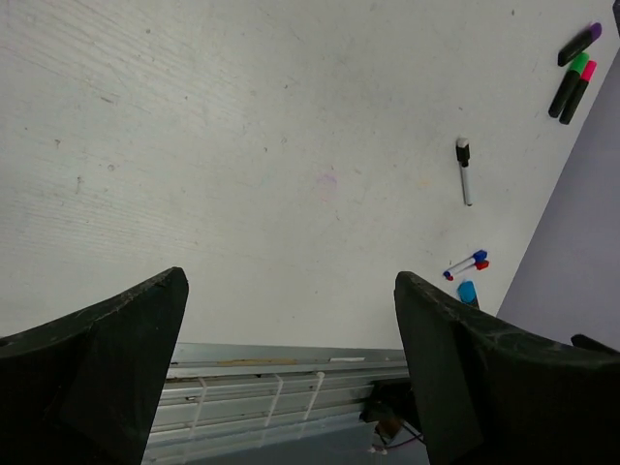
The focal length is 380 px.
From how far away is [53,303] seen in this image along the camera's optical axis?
0.267m

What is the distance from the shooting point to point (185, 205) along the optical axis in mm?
302

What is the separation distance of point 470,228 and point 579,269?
0.318 meters

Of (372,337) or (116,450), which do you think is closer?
(116,450)

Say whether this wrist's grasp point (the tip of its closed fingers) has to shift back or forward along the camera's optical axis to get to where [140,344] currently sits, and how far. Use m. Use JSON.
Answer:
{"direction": "back", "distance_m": 0.039}

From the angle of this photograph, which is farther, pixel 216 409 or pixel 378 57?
pixel 216 409

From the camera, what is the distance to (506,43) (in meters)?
0.492

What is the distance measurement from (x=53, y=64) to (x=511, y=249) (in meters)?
0.747

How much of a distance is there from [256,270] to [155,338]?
0.246 m

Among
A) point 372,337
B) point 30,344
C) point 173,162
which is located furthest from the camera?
point 372,337

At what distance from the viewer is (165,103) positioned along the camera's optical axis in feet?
0.880

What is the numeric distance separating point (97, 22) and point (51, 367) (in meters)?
0.234

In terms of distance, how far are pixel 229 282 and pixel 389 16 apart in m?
0.296

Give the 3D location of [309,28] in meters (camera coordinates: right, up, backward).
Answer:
(0.006, 0.174, -0.316)

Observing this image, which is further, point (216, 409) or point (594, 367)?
point (216, 409)

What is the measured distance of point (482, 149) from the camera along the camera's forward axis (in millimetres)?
542

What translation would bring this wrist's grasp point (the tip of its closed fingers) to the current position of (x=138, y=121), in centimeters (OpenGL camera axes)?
(-10.9, 9.6, -11.2)

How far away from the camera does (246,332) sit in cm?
38.5

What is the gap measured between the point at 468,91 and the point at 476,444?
19.22 inches

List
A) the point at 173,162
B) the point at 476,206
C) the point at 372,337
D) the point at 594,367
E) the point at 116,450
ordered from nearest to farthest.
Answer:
the point at 594,367 → the point at 116,450 → the point at 173,162 → the point at 372,337 → the point at 476,206

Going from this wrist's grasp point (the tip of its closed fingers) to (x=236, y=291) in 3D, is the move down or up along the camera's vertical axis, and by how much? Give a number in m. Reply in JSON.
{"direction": "down", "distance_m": 0.035}

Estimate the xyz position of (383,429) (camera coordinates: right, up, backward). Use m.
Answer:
(0.136, -0.327, -0.639)

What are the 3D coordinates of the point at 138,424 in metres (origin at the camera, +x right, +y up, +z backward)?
(-0.048, -0.055, -0.109)

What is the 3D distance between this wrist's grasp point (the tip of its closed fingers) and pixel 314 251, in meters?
0.257

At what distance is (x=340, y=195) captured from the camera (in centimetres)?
40.1

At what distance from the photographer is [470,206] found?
573 mm

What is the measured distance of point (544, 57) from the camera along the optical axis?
0.565 metres
